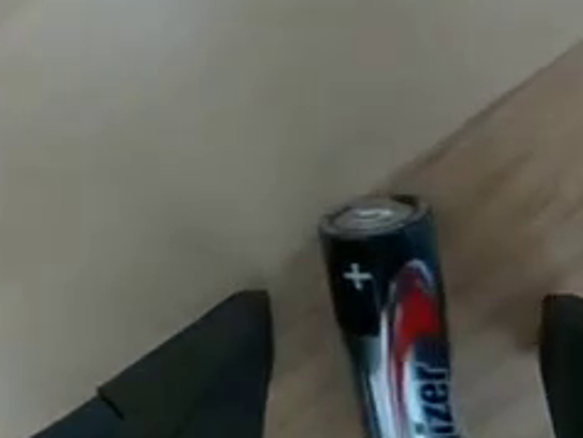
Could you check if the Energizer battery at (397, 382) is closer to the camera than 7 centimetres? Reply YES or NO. NO
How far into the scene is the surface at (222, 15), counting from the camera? Approx. 9.1 centimetres
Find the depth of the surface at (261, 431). Approx. 11.0 centimetres
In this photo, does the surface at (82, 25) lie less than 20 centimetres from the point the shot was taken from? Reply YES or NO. YES
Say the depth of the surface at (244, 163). Approx. 9.7 centimetres
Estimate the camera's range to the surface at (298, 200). Approx. 9.9 centimetres
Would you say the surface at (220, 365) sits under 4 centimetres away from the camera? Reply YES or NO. NO
